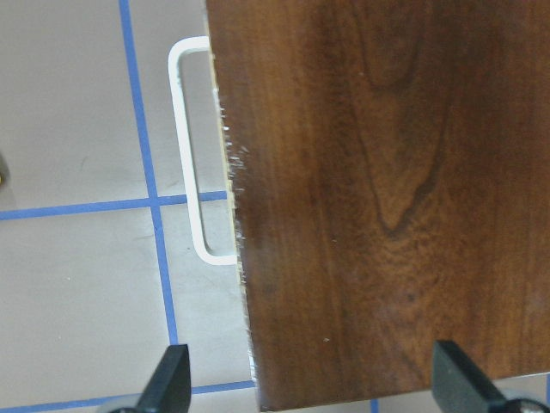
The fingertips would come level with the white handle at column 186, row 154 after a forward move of 11.6in.
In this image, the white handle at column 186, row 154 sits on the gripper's left.
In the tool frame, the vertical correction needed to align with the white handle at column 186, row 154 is 3.3in up.
